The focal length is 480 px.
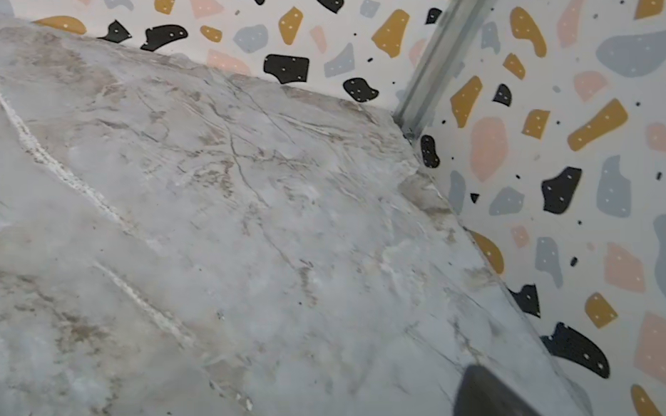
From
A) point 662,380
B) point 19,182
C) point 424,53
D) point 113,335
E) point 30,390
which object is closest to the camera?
point 30,390

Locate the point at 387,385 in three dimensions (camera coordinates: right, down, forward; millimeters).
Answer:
(25, 88, 297)

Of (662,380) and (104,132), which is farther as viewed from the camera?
(662,380)

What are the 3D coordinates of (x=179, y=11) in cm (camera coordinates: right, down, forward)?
(-16.6, -20.0, 47.8)

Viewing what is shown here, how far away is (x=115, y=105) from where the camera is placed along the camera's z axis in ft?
1.214

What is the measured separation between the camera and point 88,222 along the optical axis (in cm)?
27.4

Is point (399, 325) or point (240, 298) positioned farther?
point (399, 325)

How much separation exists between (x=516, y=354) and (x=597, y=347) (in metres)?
0.105

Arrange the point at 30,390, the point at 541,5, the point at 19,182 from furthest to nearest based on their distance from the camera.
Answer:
the point at 541,5 > the point at 19,182 > the point at 30,390

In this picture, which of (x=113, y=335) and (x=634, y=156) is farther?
(x=634, y=156)

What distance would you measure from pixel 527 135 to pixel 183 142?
12.84 inches

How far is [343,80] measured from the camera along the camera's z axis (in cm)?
59.0

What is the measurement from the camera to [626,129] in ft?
1.400

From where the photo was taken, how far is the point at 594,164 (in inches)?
17.60

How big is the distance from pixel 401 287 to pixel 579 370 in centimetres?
17.1

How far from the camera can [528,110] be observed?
50.3 centimetres

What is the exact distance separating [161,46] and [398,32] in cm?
27.8

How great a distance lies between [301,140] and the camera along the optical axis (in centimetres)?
45.6

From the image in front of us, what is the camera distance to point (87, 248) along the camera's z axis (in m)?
0.261

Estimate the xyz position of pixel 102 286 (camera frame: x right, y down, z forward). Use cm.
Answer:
(-12.5, 4.1, 25.0)

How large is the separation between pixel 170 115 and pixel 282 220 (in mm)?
135

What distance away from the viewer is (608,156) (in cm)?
43.7

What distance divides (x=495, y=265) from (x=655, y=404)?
154 mm
